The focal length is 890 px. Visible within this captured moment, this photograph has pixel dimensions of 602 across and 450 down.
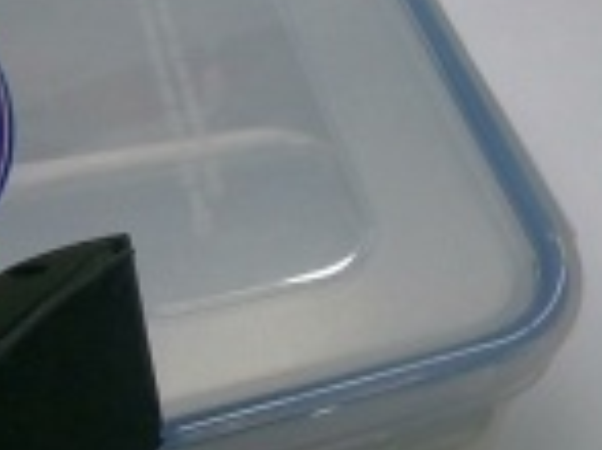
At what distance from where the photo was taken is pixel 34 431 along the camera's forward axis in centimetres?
8.3

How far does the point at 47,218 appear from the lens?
7.35 inches

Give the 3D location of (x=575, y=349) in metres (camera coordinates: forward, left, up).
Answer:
(0.195, -0.063, -0.028)

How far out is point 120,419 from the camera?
0.096 metres

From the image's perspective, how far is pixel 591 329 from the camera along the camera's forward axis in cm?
19.9

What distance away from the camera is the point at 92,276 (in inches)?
3.64

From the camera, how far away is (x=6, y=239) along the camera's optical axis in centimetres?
18.6

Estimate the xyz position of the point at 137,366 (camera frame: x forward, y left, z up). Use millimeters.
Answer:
(99, 17, -15)

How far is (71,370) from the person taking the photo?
8.8 cm

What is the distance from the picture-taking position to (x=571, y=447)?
0.179 meters

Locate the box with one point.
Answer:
[83, 202]
